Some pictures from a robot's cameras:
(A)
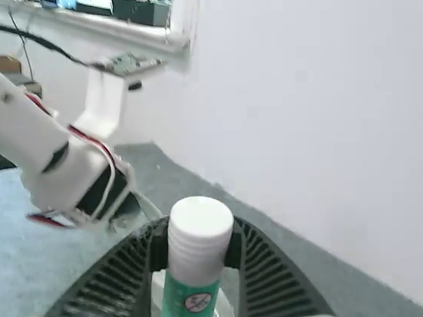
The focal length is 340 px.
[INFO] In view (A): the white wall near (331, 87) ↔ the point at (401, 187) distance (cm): 18
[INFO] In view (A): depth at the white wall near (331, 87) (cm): 54
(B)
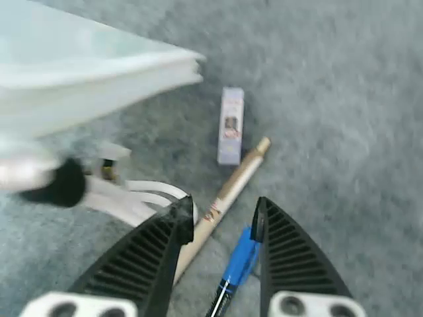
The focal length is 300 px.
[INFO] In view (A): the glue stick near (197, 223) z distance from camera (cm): 11
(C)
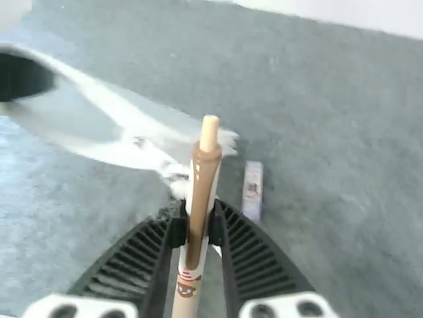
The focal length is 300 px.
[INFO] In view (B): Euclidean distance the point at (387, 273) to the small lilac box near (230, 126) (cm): 16
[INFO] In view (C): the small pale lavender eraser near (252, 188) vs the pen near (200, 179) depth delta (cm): 21
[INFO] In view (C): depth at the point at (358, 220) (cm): 30
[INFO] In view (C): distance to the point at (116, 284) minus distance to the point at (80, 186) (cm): -29
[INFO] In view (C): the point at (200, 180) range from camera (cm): 11
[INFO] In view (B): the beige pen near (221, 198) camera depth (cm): 23
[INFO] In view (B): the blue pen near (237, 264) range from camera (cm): 21
